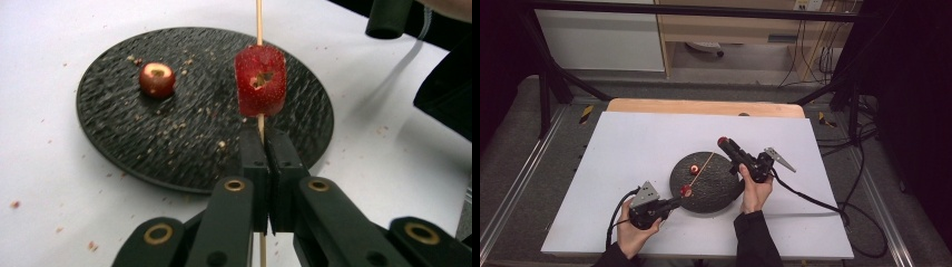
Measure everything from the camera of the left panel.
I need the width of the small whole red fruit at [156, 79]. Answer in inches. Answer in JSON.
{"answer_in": 1.1}
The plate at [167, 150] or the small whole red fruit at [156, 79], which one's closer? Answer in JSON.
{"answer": "plate"}
